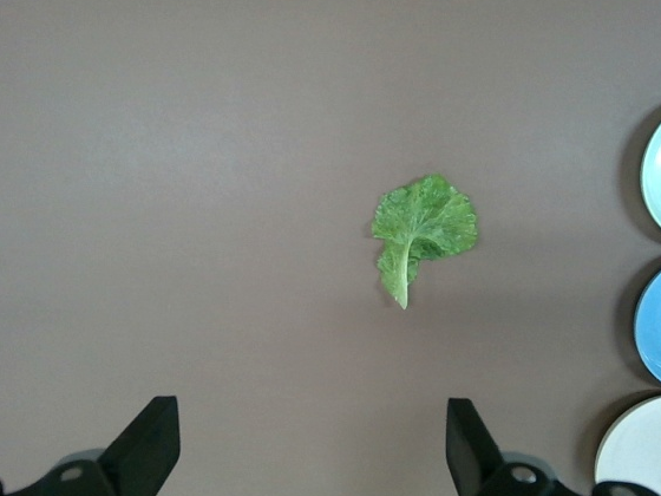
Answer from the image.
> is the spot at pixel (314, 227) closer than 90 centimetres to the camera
yes
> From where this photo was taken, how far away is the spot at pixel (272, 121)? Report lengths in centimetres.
I'd estimate 58.4 centimetres.
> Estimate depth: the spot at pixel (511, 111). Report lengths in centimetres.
That's 57.9 centimetres.
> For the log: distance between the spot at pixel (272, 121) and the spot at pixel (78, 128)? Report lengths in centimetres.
Estimated: 24.7 centimetres.
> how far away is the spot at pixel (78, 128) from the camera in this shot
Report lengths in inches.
Roughly 23.2 inches from the viewpoint.
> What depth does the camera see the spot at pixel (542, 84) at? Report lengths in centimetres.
It's roughly 57.4 centimetres from the lens.
